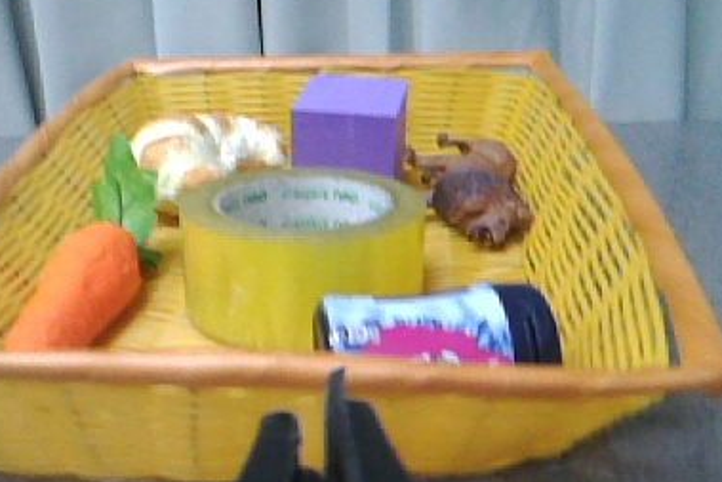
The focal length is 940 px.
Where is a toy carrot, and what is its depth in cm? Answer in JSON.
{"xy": [90, 279], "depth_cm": 40.2}
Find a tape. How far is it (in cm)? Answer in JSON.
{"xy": [277, 241], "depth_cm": 37.2}
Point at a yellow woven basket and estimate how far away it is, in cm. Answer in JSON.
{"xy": [162, 402], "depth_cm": 27.4}
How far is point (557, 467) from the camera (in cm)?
32.1
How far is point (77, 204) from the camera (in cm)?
50.2
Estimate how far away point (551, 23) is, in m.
0.752
